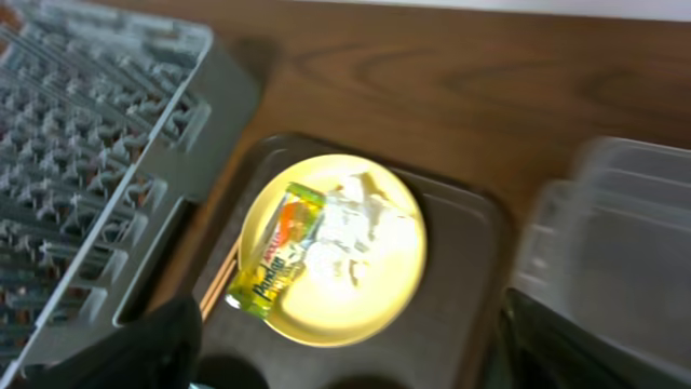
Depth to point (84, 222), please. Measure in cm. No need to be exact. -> 44 centimetres.
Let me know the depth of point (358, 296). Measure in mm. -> 330 millimetres.
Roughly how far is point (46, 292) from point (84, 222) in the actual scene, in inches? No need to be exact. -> 4 inches.
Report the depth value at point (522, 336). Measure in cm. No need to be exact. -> 8 centimetres.
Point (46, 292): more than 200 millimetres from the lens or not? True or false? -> True.
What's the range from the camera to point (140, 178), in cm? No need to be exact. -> 34 centimetres.
